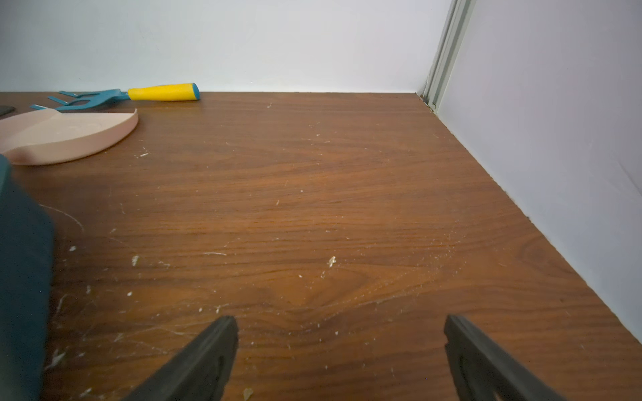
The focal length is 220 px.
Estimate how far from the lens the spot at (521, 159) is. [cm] 31.5 cm
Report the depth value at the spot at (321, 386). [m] 0.141 m
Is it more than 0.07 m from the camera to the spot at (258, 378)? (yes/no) yes
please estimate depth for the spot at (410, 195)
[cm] 27.5 cm
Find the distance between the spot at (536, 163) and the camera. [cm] 29.4 cm
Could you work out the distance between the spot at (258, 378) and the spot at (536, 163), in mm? 380 mm
